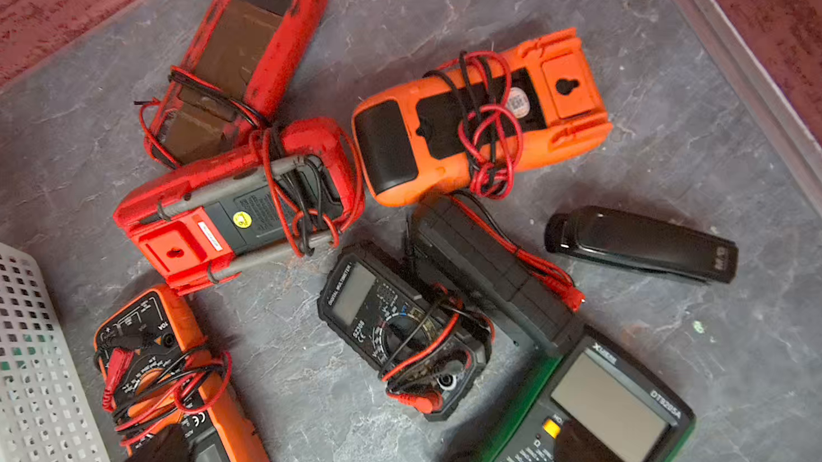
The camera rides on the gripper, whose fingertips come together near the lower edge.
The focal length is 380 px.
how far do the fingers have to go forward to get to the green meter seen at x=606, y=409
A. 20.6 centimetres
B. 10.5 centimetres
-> B.
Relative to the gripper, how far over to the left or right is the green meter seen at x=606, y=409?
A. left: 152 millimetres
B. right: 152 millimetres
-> B.
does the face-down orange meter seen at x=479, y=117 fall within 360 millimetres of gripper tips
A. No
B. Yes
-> B.
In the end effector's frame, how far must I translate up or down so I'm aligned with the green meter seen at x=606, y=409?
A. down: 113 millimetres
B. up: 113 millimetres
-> A.
